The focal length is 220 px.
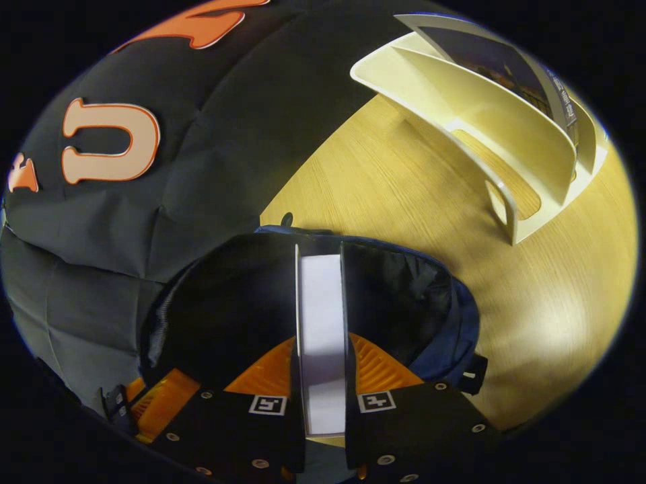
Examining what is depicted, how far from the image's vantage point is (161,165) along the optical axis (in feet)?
1.15

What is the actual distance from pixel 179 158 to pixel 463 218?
1.763 ft

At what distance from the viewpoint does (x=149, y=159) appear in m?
0.33

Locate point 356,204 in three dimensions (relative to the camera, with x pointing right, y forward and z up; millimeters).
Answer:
(61, 381, 76)

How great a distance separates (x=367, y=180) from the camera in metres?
0.37

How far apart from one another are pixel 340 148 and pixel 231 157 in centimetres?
25.0

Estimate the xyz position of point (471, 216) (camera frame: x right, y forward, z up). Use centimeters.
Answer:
(18.7, 22.4, 3.8)

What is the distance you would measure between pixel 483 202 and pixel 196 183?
0.56m

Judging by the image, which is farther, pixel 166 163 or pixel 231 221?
pixel 231 221

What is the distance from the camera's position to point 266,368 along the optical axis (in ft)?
0.30

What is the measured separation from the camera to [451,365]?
0.17 meters

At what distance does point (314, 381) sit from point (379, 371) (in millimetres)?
41

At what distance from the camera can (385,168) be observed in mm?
347

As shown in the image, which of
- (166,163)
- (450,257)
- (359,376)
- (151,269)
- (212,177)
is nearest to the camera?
(359,376)

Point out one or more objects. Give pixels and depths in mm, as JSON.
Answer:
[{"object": "wooden tabletop", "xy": [420, 202], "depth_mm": 286}, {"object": "white-edged book", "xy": [323, 316], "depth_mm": 124}]

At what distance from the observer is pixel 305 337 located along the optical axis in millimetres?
117

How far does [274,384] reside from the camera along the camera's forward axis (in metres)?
0.07

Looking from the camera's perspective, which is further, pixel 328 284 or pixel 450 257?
pixel 450 257
